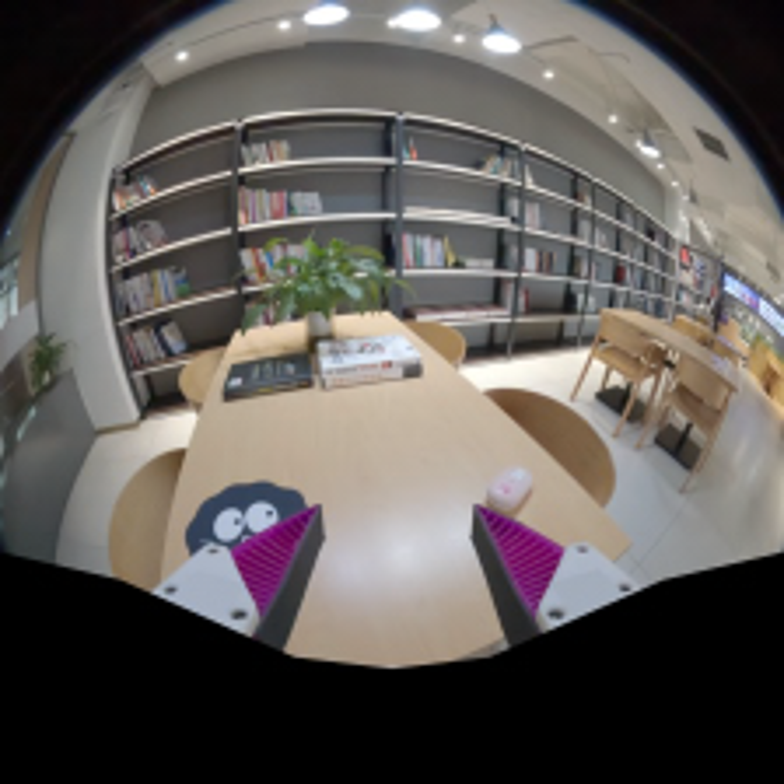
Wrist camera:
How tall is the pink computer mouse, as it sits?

3.7 cm

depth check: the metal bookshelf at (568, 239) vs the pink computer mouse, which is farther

The metal bookshelf

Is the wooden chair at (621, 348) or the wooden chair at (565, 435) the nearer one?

The wooden chair at (565, 435)

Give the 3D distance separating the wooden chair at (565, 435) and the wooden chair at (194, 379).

122.3 cm

